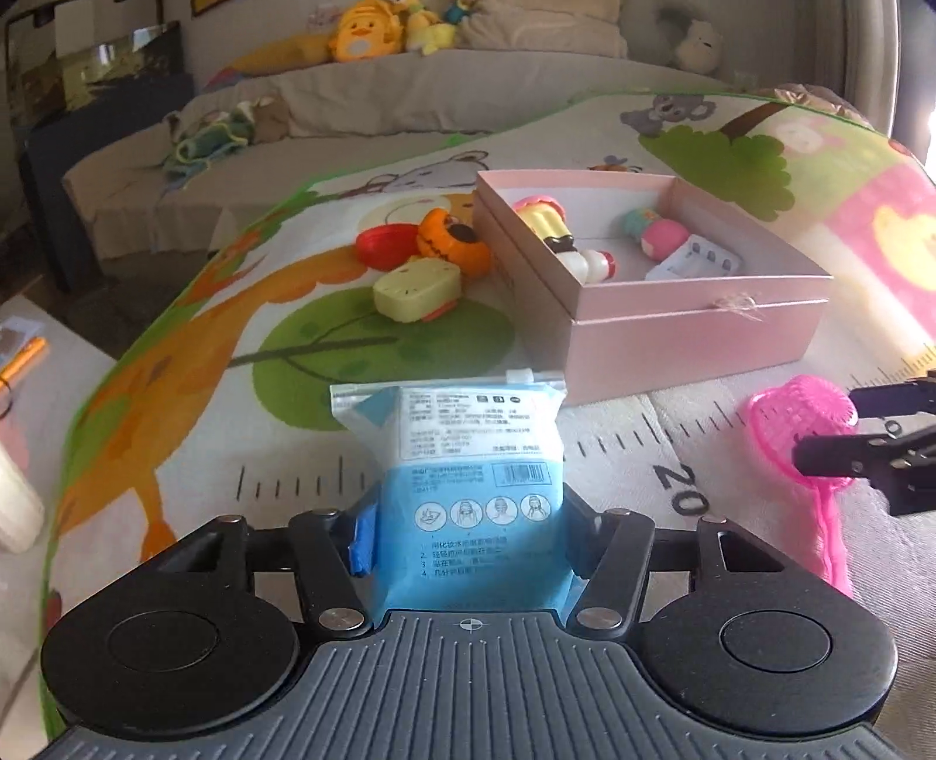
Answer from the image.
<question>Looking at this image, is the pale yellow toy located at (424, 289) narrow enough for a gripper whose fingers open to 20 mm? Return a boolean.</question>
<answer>false</answer>
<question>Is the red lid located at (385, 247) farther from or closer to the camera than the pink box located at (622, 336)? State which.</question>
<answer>farther</answer>
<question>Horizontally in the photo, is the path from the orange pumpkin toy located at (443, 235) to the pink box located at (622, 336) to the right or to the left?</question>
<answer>right</answer>
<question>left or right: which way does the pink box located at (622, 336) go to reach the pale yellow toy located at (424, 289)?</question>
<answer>left</answer>
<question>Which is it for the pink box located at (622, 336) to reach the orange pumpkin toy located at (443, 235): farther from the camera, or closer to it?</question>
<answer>farther</answer>
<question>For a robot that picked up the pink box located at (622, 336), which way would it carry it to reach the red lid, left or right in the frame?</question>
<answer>left</answer>
